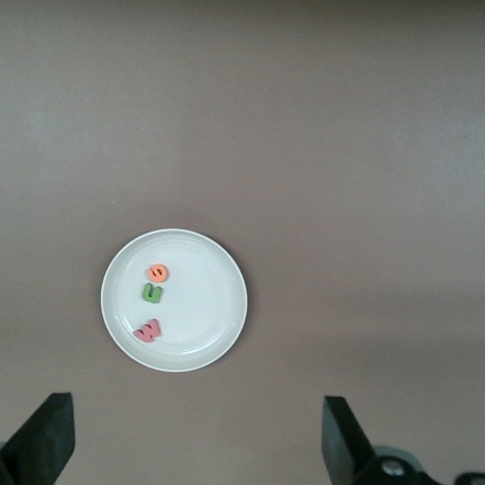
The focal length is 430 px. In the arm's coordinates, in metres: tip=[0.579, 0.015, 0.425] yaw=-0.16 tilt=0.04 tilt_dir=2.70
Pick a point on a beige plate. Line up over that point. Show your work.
Beige plate: at (205, 293)
Going straight down, the gripper lands at: (231, 263)
Error right in the image: about -0.037 m
Error up in the image: about -0.043 m
Image right, in the arm's axes = (cos(yaw), sin(yaw)) = (cos(-0.16), sin(-0.16)) = (0.987, -0.159)
Image up, in the arm's axes = (-sin(yaw), cos(yaw)) = (0.159, 0.987)
Move = error right * image right + error up * image up = -0.037 * (0.987, -0.159) + (-0.043) * (0.159, 0.987) = (-0.043, -0.037) m
New position = tip + move = (0.579, 0.015) + (-0.043, -0.037) = (0.536, -0.022) m
Distance to move = sqrt((-0.043)^2 + (-0.037)^2) = 0.057 m
Already lined up (within 0.02 m)? 0.057 >= 0.02, so no
